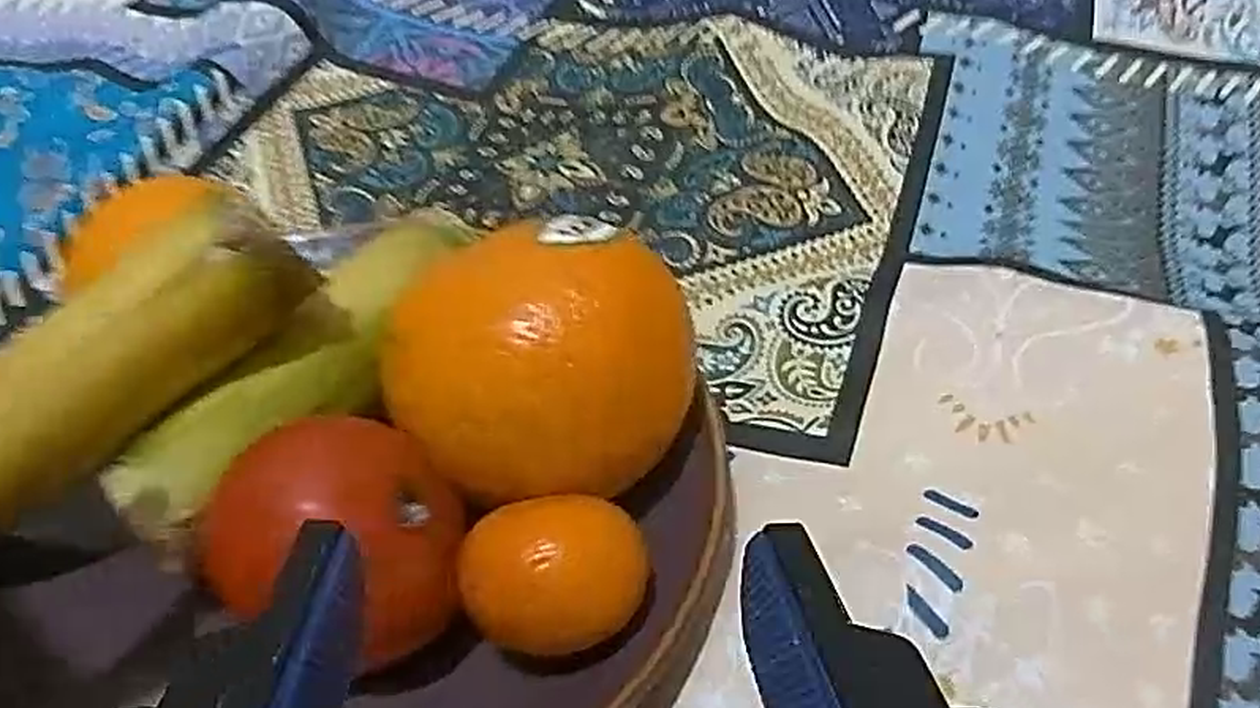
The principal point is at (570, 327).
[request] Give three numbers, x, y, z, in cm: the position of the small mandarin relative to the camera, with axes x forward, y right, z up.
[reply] (16.5, 0.1, -4.5)
